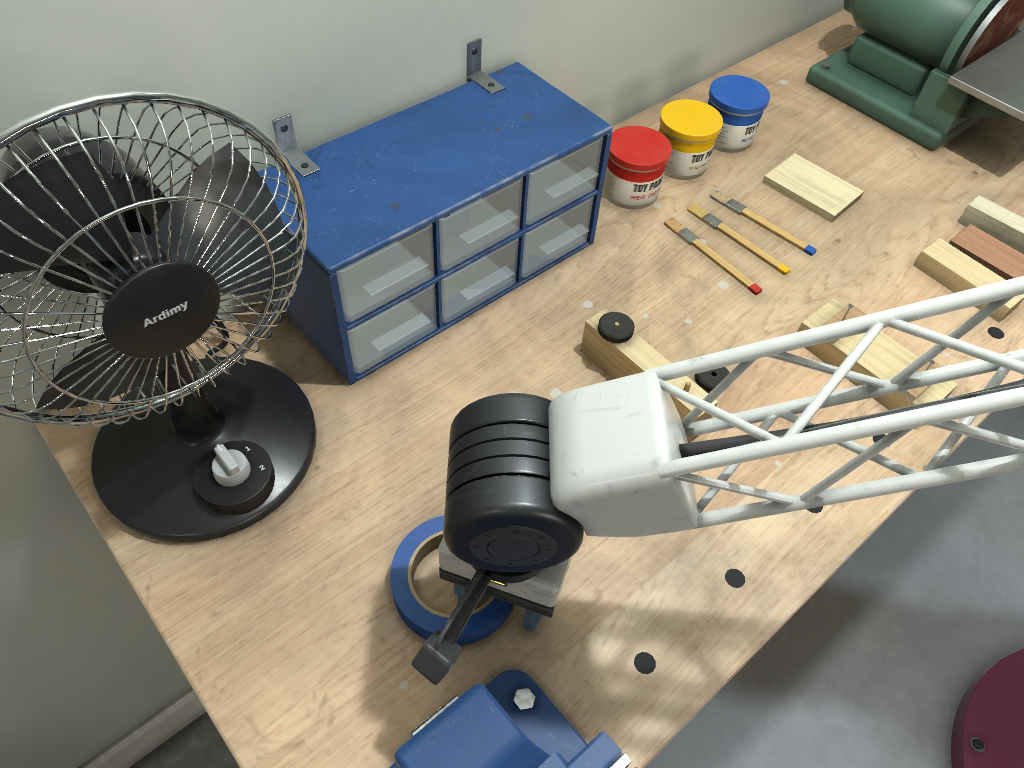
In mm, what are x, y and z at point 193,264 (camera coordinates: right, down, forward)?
(-211, -79, 520)

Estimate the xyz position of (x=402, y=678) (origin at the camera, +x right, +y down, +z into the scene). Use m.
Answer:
(-0.091, 0.244, 0.649)

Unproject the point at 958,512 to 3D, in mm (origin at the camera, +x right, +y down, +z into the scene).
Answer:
(1018, 293, 1786)

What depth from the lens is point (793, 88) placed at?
121.8 centimetres

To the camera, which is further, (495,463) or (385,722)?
(385,722)

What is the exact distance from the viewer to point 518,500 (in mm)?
469

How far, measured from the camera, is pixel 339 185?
764 millimetres

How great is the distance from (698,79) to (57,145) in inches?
37.63

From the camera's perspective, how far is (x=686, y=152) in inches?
40.57

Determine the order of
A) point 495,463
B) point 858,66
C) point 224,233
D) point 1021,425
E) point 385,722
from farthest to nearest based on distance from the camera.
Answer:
point 1021,425 > point 858,66 > point 385,722 > point 224,233 > point 495,463

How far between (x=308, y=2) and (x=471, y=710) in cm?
61.4

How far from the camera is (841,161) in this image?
110.9cm

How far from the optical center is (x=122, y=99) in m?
0.460

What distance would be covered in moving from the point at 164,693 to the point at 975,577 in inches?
64.31

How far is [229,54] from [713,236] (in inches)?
23.71

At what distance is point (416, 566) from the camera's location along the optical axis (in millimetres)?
704

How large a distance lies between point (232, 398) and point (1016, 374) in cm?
85.1

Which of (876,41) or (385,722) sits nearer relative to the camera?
(385,722)

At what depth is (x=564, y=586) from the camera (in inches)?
27.72

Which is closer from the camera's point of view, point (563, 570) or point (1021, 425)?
point (563, 570)

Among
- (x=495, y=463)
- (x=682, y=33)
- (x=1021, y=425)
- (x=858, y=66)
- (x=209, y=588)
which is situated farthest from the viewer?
(x=1021, y=425)

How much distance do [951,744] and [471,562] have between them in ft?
4.592

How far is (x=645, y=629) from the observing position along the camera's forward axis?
2.243ft
